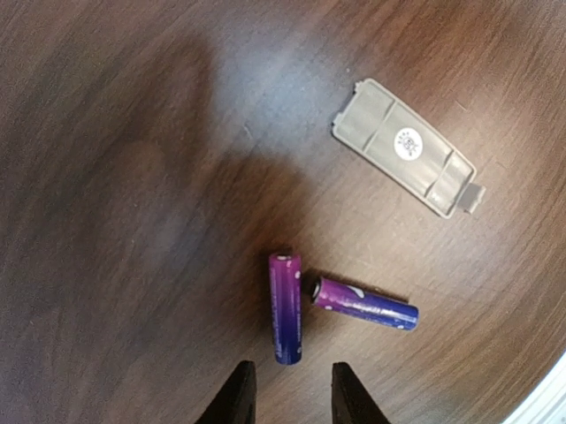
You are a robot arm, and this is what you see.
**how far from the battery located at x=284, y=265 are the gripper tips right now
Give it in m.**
0.039 m.

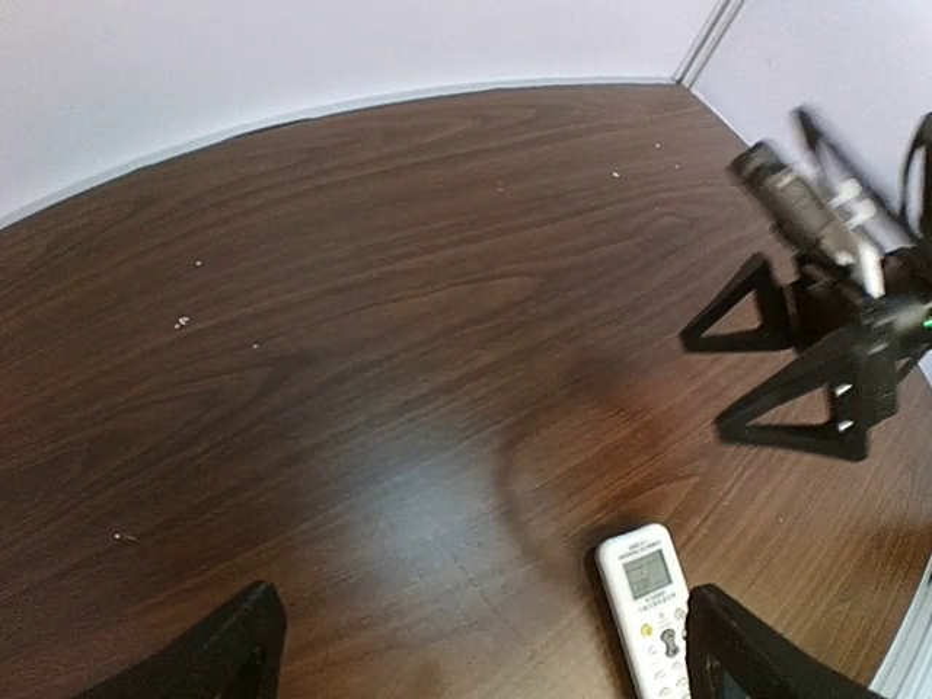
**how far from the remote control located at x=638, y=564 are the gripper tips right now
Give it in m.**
0.198 m.

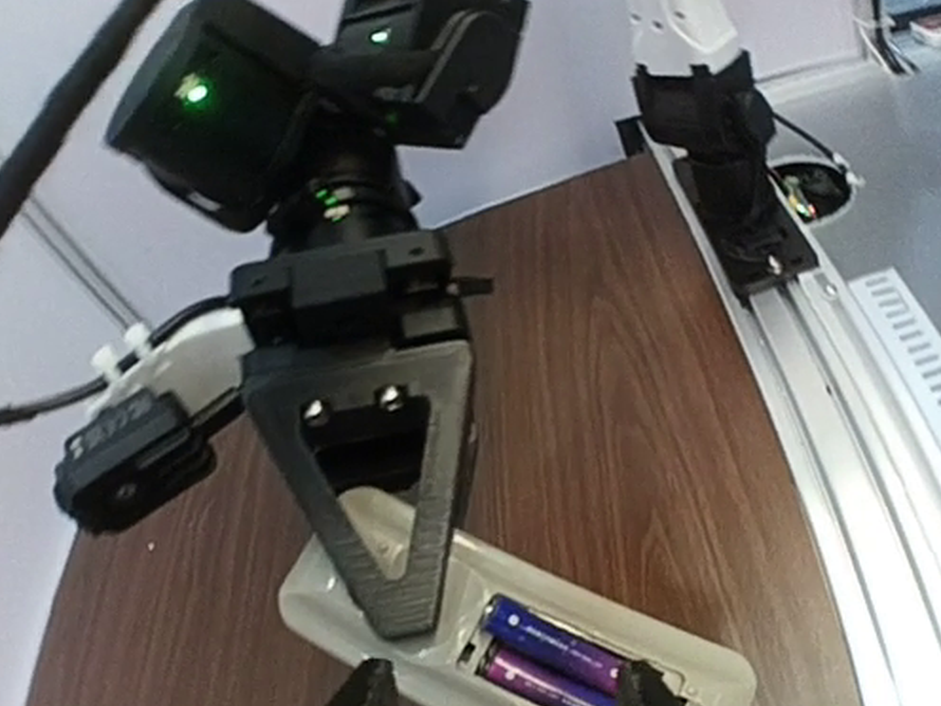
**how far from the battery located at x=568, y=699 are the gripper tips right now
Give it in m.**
0.064 m.

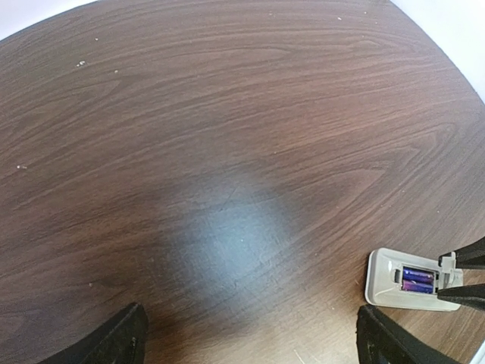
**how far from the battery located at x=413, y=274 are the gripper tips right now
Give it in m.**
0.172 m.

